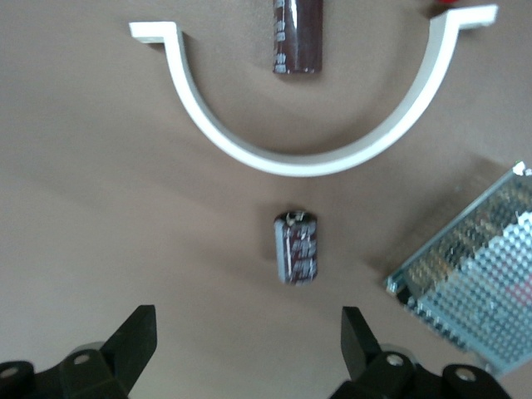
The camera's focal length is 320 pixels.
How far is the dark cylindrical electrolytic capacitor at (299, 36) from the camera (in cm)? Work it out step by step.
True size ~ 2.6 cm
Opposite edges: (275, 36), (322, 36)
Apparent size = 322 - 275 = 47 px
Depth = focal length * true size / apparent size = 320 * 2.6 / 47 = 17.7 cm
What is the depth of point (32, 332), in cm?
29.4
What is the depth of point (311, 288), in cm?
26.5
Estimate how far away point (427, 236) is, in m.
0.243
